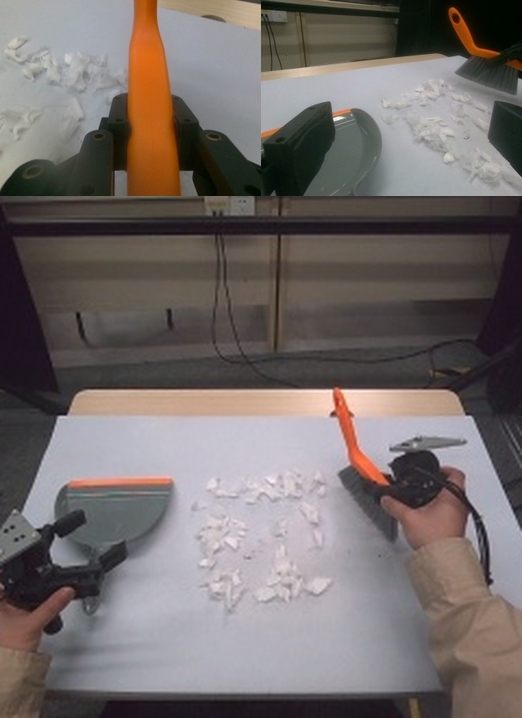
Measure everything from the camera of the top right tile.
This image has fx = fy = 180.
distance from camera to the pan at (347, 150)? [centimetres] 22.4 centimetres.
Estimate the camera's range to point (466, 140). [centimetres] 27.1 centimetres.
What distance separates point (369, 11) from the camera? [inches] 46.5 inches.
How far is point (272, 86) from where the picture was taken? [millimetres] 331 millimetres.
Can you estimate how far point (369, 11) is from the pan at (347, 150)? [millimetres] 1157 millimetres.
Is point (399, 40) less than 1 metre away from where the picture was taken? No.
